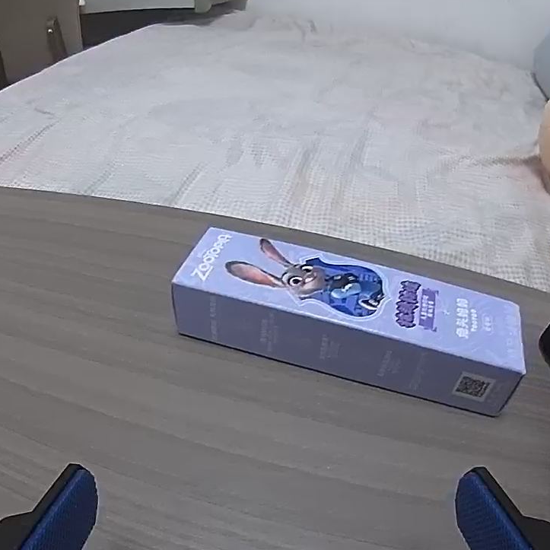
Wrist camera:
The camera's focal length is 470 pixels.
Input: Would a ruler show the toothpaste box as wider than 3 centimeters? (Y/N)
Output: Y
Input: Give me the depth of the toothpaste box. A rough figure will do.
Output: 18 centimeters
